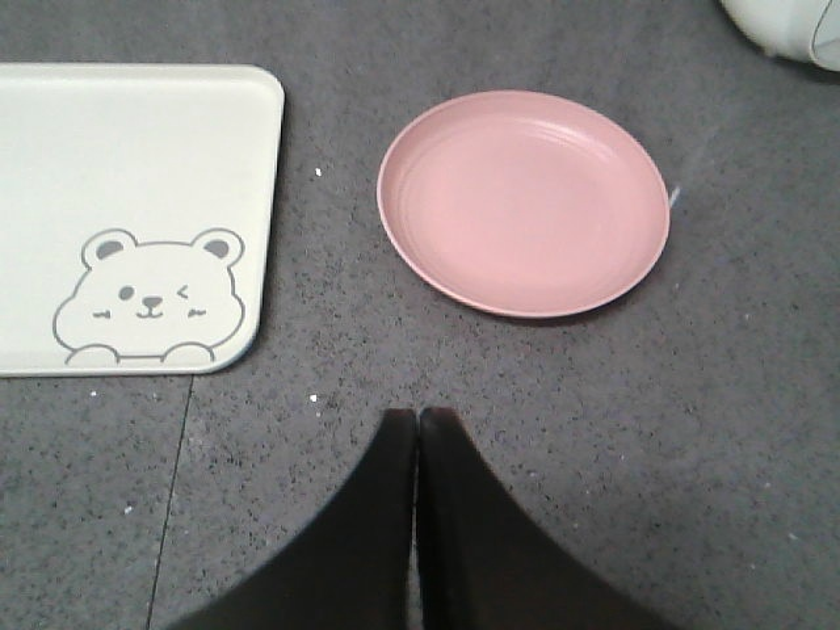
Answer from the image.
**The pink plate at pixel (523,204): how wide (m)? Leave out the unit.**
0.196

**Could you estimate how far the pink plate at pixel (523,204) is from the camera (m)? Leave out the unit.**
0.469

